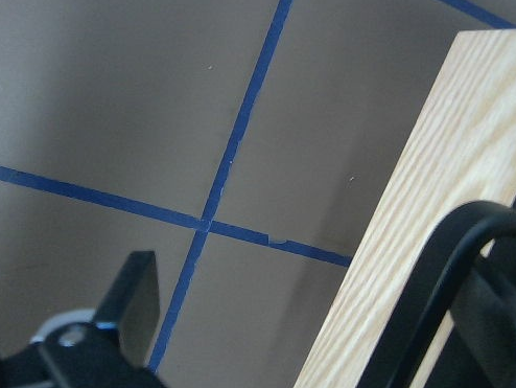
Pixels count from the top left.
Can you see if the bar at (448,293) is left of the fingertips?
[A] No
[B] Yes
[A] No
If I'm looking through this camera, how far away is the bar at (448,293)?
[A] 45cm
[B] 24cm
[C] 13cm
[C] 13cm
